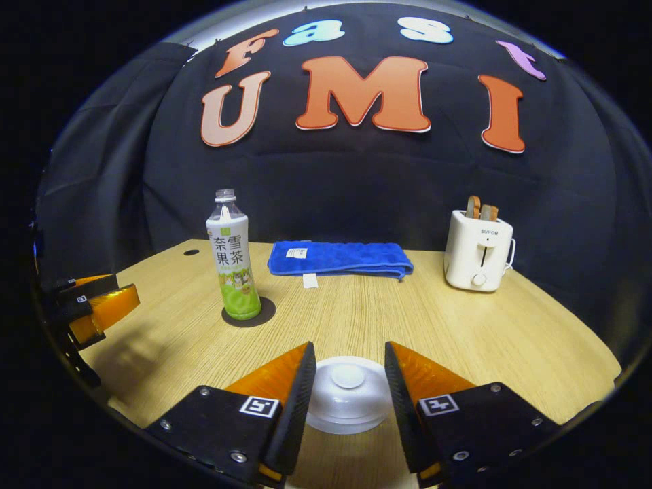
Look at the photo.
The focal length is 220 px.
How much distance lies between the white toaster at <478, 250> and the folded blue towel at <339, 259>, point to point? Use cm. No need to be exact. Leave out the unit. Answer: 33
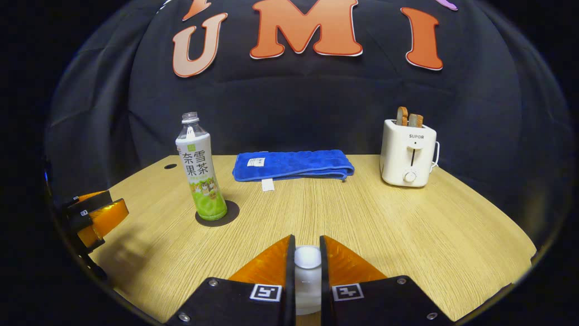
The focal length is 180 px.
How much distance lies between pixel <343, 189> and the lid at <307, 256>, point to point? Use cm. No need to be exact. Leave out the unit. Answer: 34
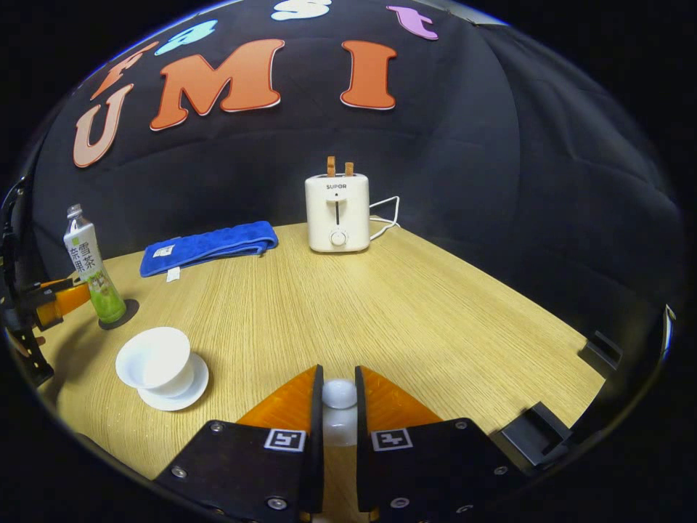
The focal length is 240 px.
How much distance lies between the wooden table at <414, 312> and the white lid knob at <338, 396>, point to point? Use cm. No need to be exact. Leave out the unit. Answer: 21
